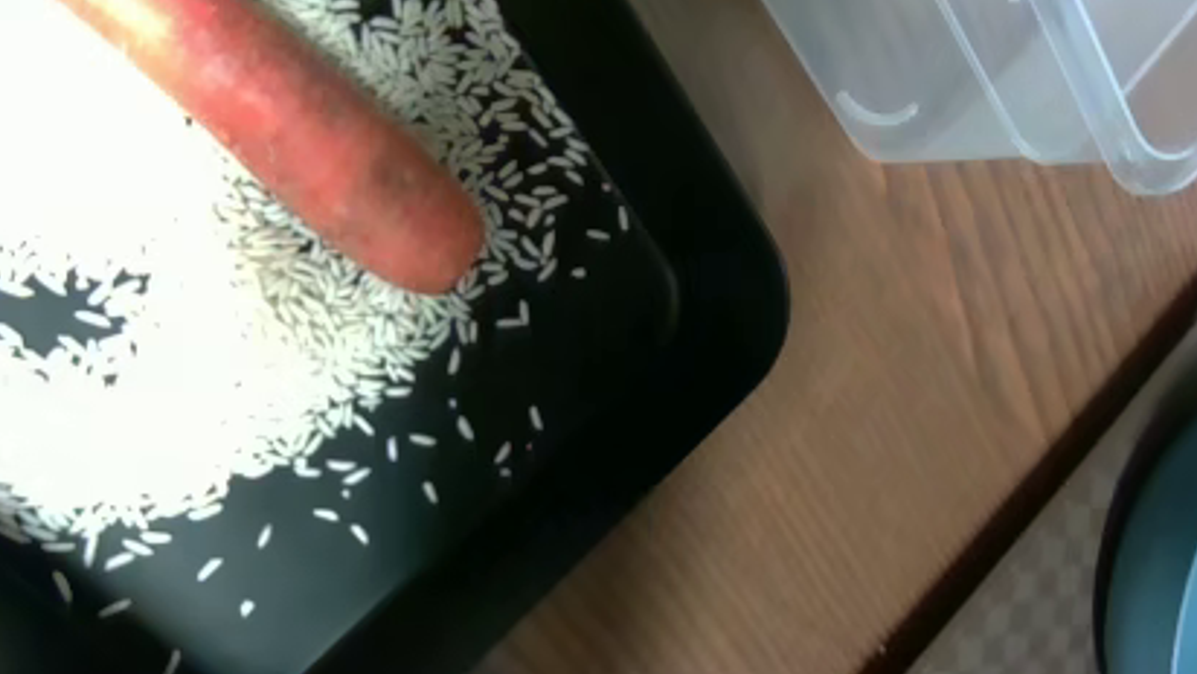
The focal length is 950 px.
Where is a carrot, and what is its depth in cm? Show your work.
Pixel: (352, 175)
Edges: (202, 124), (285, 30)
Apparent span = √((285 − 202)² + (124 − 30)²) = 125 px
Physical span ≈ 2.5 cm
Distance = focal length × physical span / apparent span = 950 × 2.5 / 125 = 19.0 cm
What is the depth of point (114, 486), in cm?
20.7
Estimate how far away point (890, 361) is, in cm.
31.0
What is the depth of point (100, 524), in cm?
20.7
